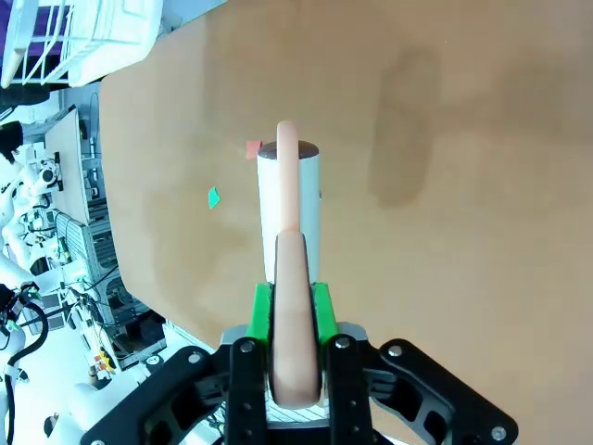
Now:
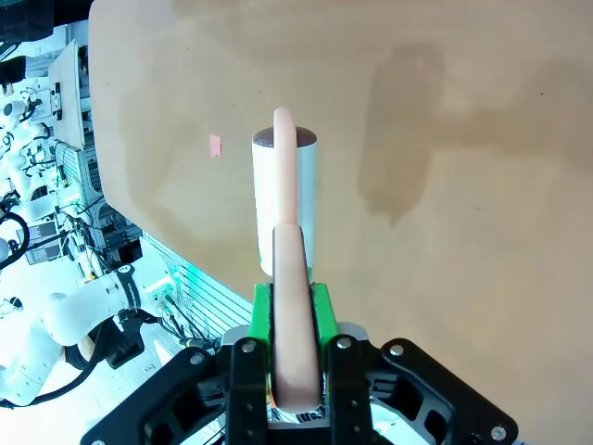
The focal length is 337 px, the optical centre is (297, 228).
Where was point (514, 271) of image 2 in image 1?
[572, 366]
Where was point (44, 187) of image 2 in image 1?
[45, 257]
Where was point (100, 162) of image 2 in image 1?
[119, 250]
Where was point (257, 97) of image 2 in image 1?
[327, 220]
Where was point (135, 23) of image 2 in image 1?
[162, 114]
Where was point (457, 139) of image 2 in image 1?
[534, 270]
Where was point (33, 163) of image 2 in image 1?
[31, 230]
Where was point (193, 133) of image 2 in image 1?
[245, 243]
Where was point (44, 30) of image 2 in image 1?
[41, 94]
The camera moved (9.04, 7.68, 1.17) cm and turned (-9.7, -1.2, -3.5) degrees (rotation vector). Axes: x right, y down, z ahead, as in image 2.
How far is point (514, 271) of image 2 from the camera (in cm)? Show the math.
In image 1: (572, 366)
Lens distortion: too large to triangulate
Depth by eye ≈ 23.0 cm
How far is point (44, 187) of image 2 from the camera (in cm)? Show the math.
In image 1: (45, 257)
Lens distortion: too large to triangulate
Depth by eye ≈ 215.9 cm
